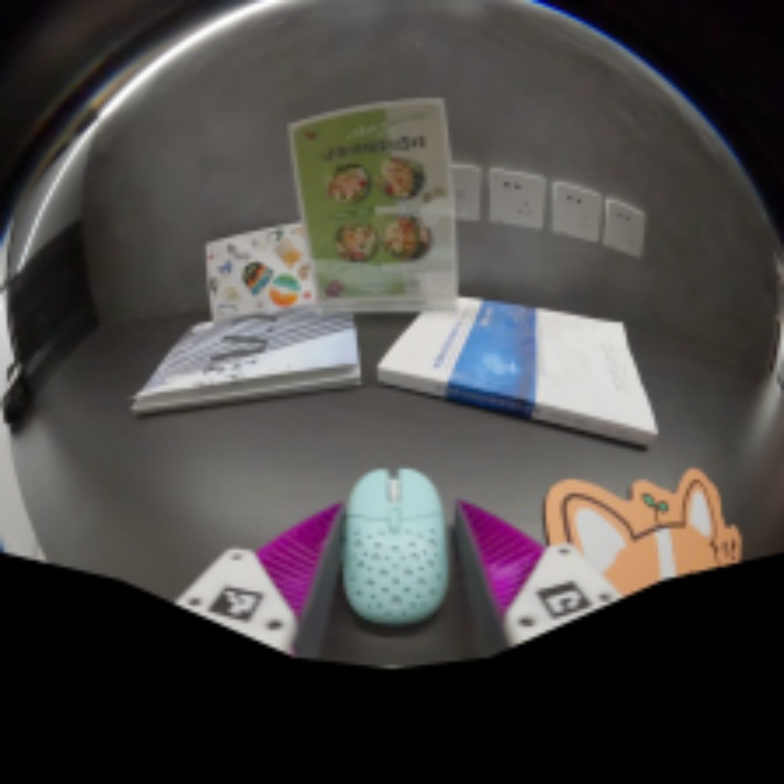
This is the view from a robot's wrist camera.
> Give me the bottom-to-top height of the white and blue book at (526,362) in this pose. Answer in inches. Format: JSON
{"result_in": 1.2}
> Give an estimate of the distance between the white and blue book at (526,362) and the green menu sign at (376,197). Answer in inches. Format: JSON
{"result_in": 11.0}
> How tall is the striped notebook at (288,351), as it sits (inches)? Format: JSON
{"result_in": 0.9}
